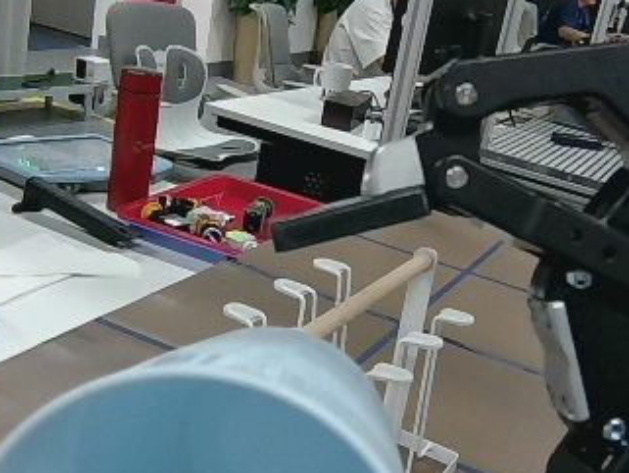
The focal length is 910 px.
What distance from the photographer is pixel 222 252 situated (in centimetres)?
127.1

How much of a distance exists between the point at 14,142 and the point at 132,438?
1451mm

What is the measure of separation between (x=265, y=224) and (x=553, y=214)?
4.002 ft

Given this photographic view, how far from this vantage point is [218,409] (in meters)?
0.210

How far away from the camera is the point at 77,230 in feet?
4.301

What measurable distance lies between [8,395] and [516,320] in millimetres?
596

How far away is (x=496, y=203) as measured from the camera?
0.202m

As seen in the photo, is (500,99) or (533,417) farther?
(533,417)

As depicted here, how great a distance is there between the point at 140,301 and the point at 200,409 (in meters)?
0.761

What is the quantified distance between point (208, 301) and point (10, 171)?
59.6 cm

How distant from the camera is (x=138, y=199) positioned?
1379mm

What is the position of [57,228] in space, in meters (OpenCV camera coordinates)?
(-0.363, -0.011, 1.304)

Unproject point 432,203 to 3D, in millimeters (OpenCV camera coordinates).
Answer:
(28, -8, 211)

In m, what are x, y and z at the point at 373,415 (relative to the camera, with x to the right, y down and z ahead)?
(0.012, 0.035, 0.179)

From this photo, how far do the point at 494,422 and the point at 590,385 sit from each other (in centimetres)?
65.8

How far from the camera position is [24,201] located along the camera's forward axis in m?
1.350

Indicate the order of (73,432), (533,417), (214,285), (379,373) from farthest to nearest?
(214,285), (533,417), (379,373), (73,432)

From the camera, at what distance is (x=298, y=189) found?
7.010ft

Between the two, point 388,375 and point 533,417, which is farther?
point 533,417

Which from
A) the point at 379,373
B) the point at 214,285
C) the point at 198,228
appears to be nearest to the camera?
the point at 379,373

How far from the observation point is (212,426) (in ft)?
0.686

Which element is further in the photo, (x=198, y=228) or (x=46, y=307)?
(x=198, y=228)

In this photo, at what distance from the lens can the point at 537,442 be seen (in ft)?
2.682
